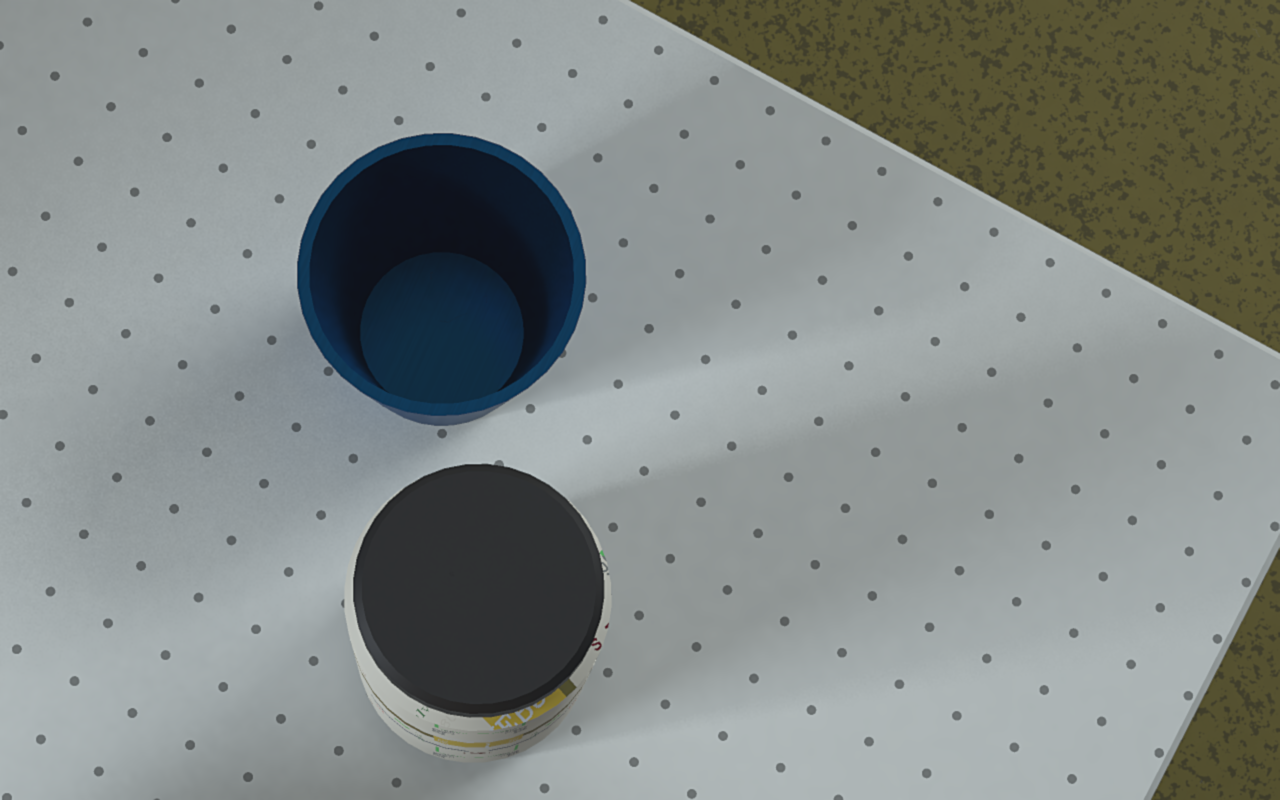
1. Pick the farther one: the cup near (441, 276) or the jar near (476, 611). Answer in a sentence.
Comparing the cup near (441, 276) with the jar near (476, 611), the object at greater depth is the cup.
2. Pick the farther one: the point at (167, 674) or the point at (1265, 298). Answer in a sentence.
Comparing the point at (167, 674) with the point at (1265, 298), the object at greater depth is the point at (1265, 298).
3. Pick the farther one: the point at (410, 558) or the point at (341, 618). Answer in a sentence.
Comparing the point at (410, 558) with the point at (341, 618), the object at greater depth is the point at (341, 618).
